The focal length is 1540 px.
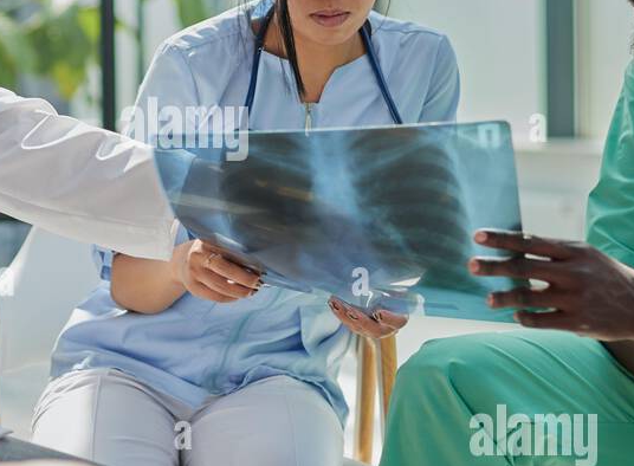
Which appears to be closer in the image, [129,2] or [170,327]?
[170,327]

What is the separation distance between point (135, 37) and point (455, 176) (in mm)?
2450

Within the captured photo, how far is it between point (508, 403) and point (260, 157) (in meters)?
0.48

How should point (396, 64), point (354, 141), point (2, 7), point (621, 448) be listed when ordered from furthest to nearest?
point (2, 7), point (396, 64), point (621, 448), point (354, 141)

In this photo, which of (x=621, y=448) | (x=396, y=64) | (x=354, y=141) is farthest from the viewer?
(x=396, y=64)

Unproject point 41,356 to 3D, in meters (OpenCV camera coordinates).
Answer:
(-0.48, 0.21, 2.65)

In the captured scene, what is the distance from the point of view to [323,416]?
224 centimetres

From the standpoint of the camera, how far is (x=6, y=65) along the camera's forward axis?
12.7ft

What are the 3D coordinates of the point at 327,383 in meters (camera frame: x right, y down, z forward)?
(0.01, 0.23, 2.35)

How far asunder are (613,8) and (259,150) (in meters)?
2.59

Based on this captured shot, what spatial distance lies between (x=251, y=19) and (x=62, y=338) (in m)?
0.59

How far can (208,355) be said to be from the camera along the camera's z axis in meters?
2.31

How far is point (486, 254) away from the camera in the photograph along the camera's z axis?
5.67 ft

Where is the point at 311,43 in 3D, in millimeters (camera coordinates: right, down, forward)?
(-9, -300, 2439)

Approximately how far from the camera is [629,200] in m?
2.11

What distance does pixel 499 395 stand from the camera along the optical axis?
6.41 feet

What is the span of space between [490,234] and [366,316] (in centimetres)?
55

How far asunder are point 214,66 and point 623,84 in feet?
2.11

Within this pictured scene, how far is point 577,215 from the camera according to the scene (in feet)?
13.0

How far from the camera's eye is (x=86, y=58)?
12.9ft

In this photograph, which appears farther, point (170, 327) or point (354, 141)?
point (170, 327)

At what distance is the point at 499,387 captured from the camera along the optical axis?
77.0 inches

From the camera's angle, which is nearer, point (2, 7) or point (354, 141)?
point (354, 141)
